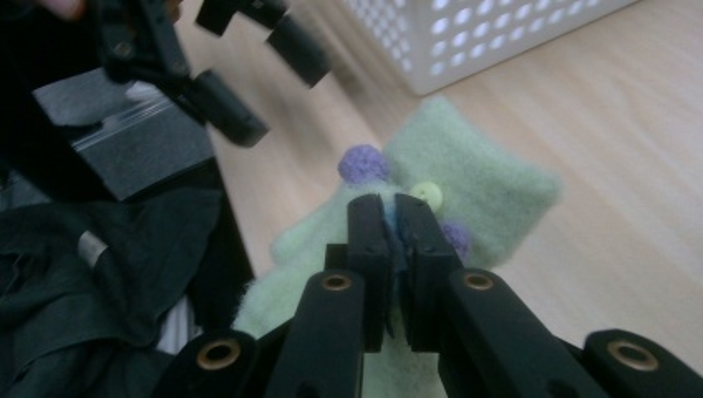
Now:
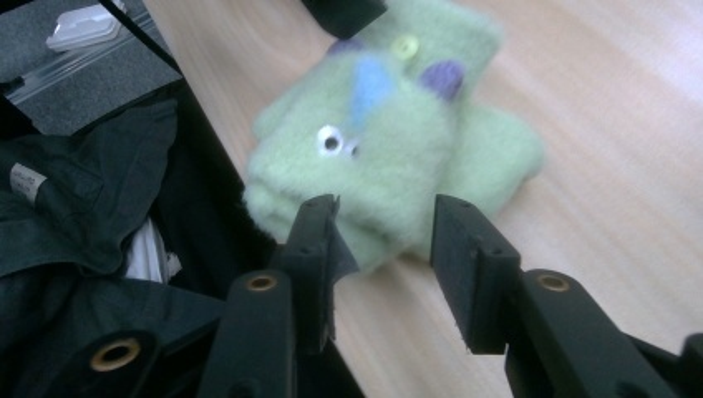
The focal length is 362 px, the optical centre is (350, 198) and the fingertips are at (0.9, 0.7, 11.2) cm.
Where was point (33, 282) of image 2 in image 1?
[82, 355]
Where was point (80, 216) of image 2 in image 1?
[128, 284]
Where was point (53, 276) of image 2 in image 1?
[98, 346]
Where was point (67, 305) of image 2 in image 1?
[105, 372]
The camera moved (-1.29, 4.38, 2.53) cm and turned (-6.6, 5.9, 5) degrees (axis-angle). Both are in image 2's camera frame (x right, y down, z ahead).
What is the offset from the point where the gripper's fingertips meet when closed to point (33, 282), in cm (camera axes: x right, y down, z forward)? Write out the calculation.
Match in image 1: (82, 355)
Lens distortion: small
Without the rotation = (82, 355) rotated by (6.6, -5.9, -5) degrees = (48, 343)
Shift in y = 343 - 282 = 61 px
Pixels from centre = 343 - 198 = 145 px
Depth = (focal length * move down - pixels from centre * move ahead) / shift = (362 * 4.38 - 145 * 2.53) / 61 = (1585.56 - 366.85) / 61 = 1218.71 / 61 = 20.0 cm
Right of the camera: about -17.7 cm
Down from the camera: about 4.7 cm
From the fingertips = (right, down, depth) - fingertips = (-17.7, 4.7, 20.0) - (0.9, 0.7, 11.2) = (-18.6, 4.0, 8.8) cm
Is that point where the fingertips would close? no
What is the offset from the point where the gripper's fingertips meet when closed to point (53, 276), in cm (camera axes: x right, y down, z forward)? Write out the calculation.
Match in image 1: (98, 346)
Lens distortion: small
Without the rotation = (98, 346) rotated by (6.6, -5.9, -5) degrees = (65, 332)
Shift in y = 332 - 276 = 56 px
Pixels from centre = 332 - 198 = 134 px
Depth = (focal length * move down - pixels from centre * move ahead) / shift = (362 * 4.38 - 134 * 2.53) / 56 = (1585.56 - 339.02) / 56 = 1246.54 / 56 = 22.3 cm
Right of the camera: about -18.5 cm
Down from the camera: about 4.8 cm
From the fingertips = (right, down, depth) - fingertips = (-18.5, 4.8, 22.3) - (0.9, 0.7, 11.2) = (-19.4, 4.1, 11.1) cm
Is that point where the fingertips would close? no
